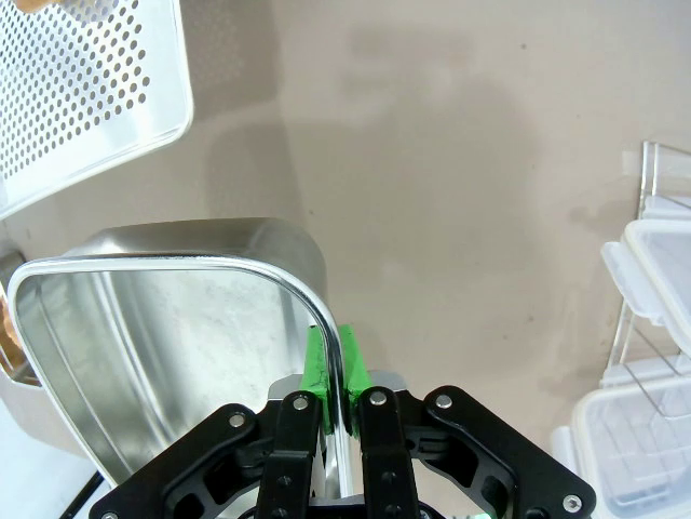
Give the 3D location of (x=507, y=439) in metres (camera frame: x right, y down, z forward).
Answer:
(0.040, 0.043, 0.085)

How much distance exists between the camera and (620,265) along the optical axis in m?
0.19

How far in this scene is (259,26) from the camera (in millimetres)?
245

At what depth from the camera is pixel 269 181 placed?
291 millimetres

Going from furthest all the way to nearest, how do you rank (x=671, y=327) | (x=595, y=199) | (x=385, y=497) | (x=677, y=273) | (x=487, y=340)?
(x=487, y=340) → (x=595, y=199) → (x=677, y=273) → (x=671, y=327) → (x=385, y=497)

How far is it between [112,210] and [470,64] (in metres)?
0.33

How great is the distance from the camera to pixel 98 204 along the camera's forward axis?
0.33 metres

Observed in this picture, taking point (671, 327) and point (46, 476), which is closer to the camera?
point (671, 327)

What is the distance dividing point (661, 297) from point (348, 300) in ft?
0.75

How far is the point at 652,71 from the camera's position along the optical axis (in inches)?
8.01

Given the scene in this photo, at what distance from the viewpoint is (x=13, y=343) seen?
1.280 ft

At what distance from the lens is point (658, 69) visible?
201 mm

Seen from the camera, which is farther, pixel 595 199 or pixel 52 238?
pixel 52 238

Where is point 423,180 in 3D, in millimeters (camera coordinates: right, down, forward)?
(56, -62, 272)

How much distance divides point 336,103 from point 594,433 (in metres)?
0.33

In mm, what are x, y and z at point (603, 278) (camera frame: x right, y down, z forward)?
(211, 10, 273)

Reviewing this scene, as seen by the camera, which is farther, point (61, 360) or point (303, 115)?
point (303, 115)

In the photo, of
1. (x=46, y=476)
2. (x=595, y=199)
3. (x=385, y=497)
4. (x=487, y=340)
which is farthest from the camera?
(x=46, y=476)

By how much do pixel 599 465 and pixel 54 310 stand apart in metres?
0.37

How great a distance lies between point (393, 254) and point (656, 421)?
0.30m

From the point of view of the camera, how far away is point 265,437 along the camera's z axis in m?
0.10

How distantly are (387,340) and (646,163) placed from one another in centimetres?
26.0

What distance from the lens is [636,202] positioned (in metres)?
0.24
